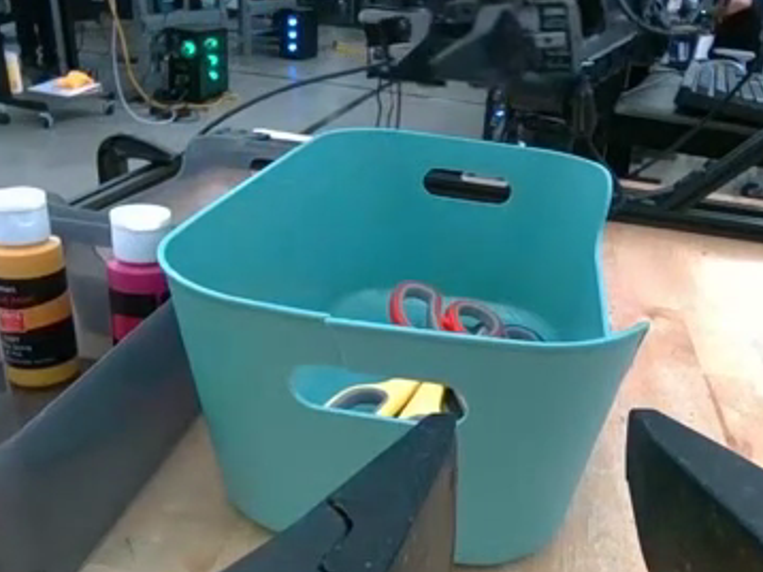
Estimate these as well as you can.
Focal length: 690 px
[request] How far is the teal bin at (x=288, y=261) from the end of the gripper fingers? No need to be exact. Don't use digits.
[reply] three hundred sixteen millimetres
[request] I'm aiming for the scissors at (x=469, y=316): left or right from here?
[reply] left
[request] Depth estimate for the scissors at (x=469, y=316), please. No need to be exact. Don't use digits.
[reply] four hundred forty-four millimetres
